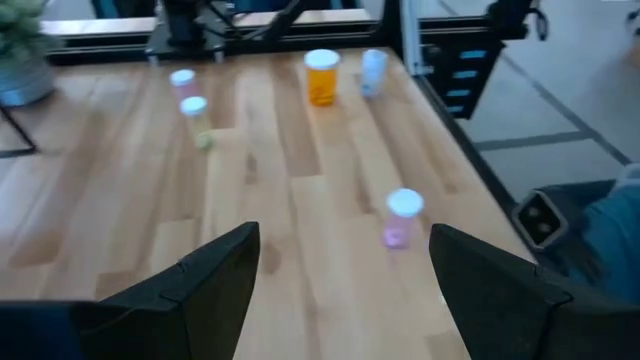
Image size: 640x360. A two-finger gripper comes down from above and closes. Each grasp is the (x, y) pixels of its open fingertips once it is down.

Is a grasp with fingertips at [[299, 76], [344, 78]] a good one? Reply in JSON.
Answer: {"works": true}

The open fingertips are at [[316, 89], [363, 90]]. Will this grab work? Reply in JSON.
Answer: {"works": false, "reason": "slips"}

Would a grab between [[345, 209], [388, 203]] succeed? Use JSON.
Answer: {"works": false, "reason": "finger_hits_object"}

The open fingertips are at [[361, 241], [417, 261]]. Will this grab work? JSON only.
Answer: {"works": false, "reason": "misses"}

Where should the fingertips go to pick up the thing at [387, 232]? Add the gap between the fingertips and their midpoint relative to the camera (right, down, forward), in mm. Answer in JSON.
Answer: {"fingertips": [[373, 212], [425, 231]], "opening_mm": 49, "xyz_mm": [70, 35, 294]}

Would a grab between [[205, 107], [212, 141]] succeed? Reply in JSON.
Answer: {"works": true}

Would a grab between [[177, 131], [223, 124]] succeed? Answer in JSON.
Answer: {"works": true}

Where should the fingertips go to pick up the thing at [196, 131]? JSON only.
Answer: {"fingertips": [[179, 130], [220, 120]]}

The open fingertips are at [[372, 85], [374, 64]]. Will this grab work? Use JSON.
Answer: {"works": true}

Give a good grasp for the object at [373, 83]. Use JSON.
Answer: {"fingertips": [[352, 72], [393, 75]]}

